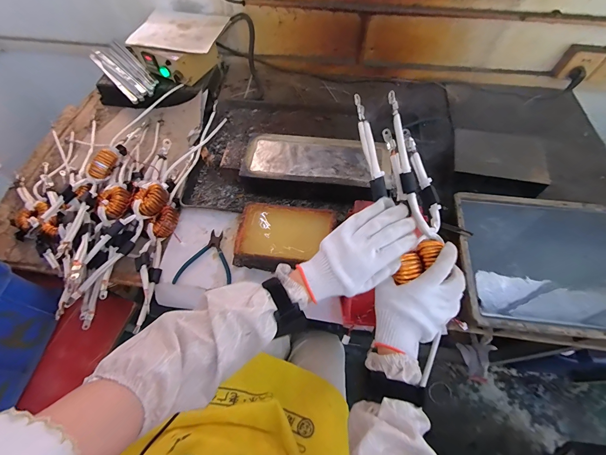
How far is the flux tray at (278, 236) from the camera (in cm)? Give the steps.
Opposite edges: (238, 226), (335, 226)
Actual span ≈ 21.0 cm
Span in the image = 335 − 238 = 97 px
Focal length ≈ 300 px
Distance from the camera = focal length × actual span ÷ span in the image = 300 × 21.0 ÷ 97 = 64.9 cm
